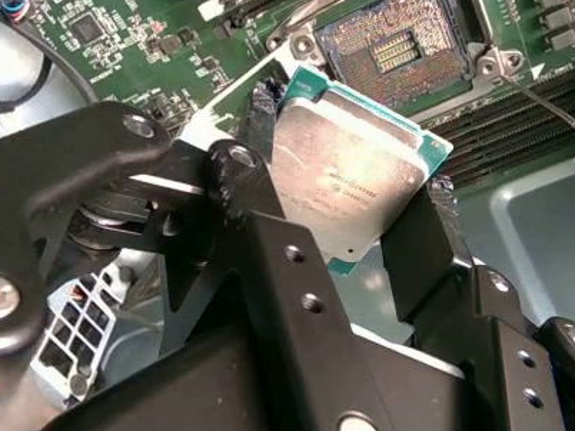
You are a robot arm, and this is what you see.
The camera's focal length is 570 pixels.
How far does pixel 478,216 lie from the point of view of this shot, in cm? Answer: 28.6
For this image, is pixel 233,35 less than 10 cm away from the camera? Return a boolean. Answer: false
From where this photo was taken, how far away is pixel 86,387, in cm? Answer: 29.5
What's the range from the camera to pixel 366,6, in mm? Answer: 242
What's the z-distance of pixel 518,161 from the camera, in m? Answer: 0.285
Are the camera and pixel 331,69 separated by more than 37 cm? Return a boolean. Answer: false
